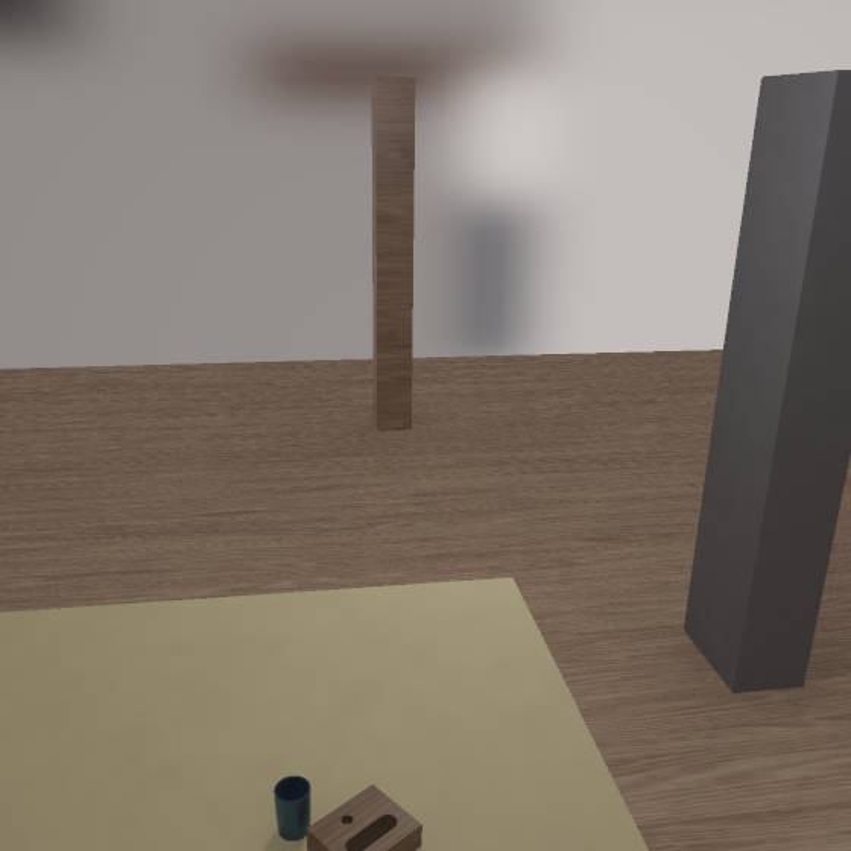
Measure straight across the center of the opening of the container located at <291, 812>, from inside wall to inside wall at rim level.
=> 0.027m
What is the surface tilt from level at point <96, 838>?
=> 0 degrees
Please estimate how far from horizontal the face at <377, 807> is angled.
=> 1 degree
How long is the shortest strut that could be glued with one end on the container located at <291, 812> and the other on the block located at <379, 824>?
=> 0.010m
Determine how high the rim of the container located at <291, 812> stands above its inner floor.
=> 0.042m
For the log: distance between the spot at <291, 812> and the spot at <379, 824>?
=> 0.076m
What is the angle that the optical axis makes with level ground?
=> 20 degrees
